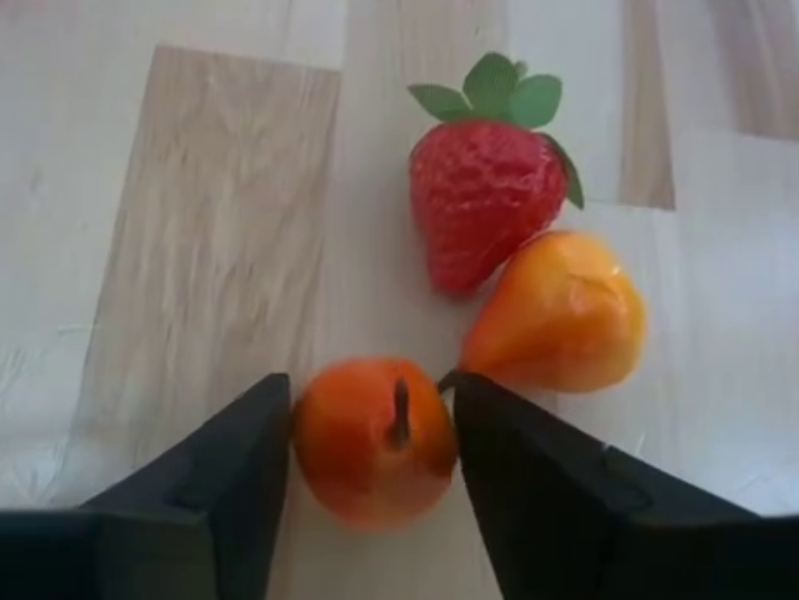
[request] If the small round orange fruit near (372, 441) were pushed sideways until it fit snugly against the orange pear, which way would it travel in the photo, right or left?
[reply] Right.
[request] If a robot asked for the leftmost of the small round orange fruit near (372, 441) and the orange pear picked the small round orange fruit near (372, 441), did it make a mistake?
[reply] No.
